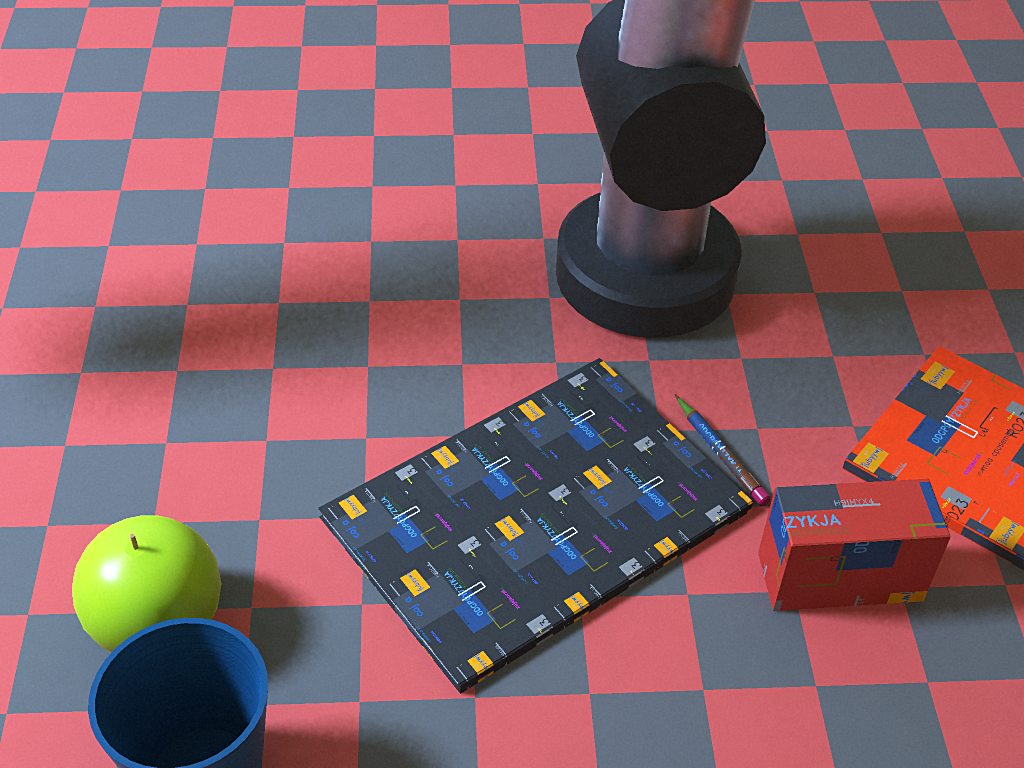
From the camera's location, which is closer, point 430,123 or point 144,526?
point 144,526

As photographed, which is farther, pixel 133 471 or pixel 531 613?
pixel 133 471

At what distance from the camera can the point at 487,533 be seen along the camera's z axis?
780 mm

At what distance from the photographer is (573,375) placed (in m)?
0.865

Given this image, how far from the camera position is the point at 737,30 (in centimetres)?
77.1

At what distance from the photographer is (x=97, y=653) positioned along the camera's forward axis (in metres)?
0.732

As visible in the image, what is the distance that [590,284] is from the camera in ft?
2.910

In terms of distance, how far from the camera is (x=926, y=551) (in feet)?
2.396

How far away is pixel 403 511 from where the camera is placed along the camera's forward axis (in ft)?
2.591

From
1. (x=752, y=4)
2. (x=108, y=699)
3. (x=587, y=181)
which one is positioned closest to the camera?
(x=108, y=699)

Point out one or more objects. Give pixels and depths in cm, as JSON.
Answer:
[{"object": "book", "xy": [531, 520], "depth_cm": 78.7}]

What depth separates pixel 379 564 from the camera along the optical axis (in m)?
0.764

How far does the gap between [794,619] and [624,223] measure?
268 mm

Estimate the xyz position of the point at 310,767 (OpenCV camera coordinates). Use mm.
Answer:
(-100, 191, 691)

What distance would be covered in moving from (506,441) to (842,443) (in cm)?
20.5

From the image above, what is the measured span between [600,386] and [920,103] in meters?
0.412

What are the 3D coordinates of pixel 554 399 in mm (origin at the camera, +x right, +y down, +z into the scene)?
(26, 9, 851)

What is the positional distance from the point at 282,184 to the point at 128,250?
12.1 cm
